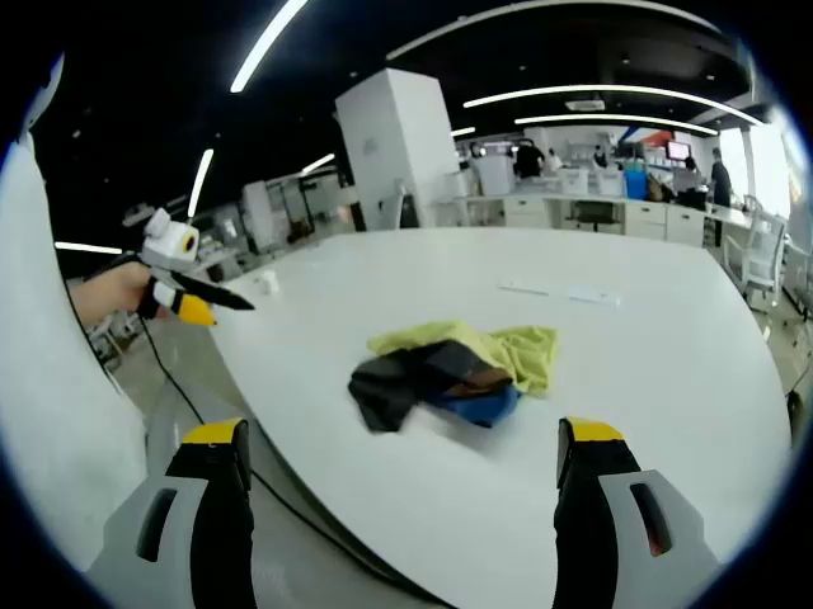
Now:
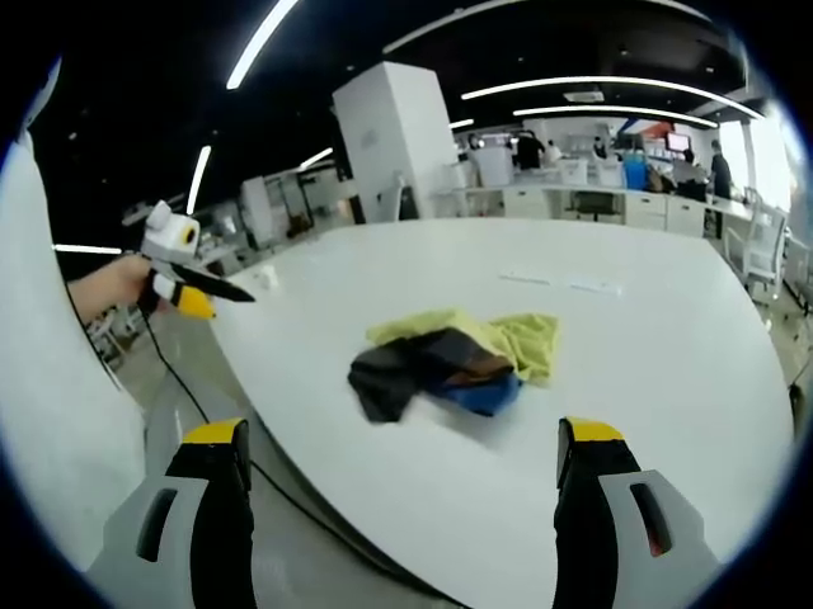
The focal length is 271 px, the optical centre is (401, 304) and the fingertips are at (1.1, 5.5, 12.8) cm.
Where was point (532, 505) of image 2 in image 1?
[531, 512]
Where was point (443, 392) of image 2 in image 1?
[443, 403]
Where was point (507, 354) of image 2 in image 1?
[506, 366]
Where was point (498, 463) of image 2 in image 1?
[497, 472]
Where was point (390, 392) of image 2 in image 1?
[390, 402]
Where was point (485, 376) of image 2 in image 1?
[484, 388]
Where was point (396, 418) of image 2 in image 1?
[396, 427]
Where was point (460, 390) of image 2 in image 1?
[459, 401]
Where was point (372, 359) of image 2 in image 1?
[373, 369]
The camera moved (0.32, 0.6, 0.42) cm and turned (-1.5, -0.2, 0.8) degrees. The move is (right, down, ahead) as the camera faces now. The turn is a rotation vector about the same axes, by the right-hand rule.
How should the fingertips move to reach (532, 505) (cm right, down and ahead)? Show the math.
Match in image 1: (531, 512)
Lens distortion: too large to triangulate
Depth by eye ≈ 17.9 cm
Right of the camera ≈ 12.4 cm
Down from the camera ≈ 19.0 cm
From the fingertips = (right, down, depth) − fingertips = (12.4, 19.0, 17.9) − (1.1, 5.5, 12.8) = (11.3, 13.5, 5.1) cm
Would closing now pinch that exact spot? no
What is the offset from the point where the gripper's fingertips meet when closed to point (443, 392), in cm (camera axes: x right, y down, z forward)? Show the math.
Match in image 1: (443, 403)
Lens distortion: small
Corrected for the turn = (443, 403) rotated by (1.5, 0.2, -0.8) degrees = (445, 394)
Shift in x = 445 − 443 = 2 px, too small to triangulate
Depth by eye ≈ 30.5 cm
Right of the camera ≈ 5.1 cm
Down from the camera ≈ 10.4 cm
From the fingertips = (right, down, depth) − fingertips = (5.1, 10.4, 30.5) − (1.1, 5.5, 12.8) = (4.0, 4.9, 17.7) cm
Would closing now pinch that exact spot? no
